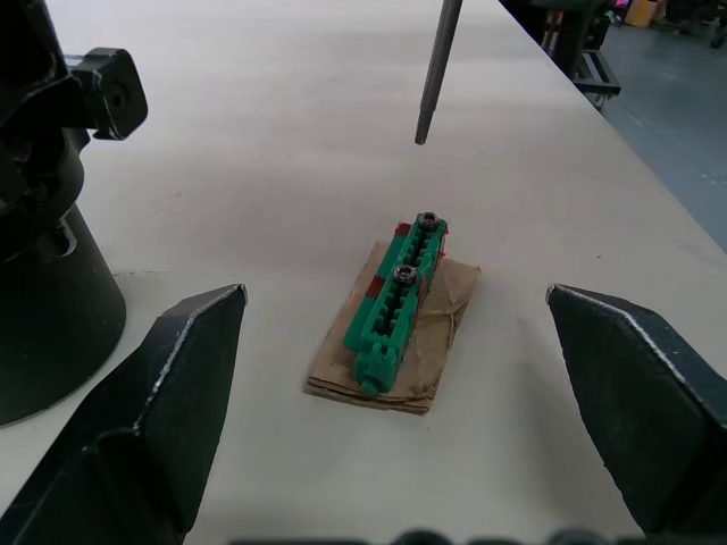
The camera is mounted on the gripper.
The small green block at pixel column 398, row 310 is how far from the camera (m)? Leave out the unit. 0.100
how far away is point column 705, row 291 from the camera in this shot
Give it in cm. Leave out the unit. 13.1
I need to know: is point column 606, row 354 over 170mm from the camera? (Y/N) N
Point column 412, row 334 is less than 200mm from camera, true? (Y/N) Y
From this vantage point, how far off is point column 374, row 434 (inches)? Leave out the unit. 3.8
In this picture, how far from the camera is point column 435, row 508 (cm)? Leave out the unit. 8.6
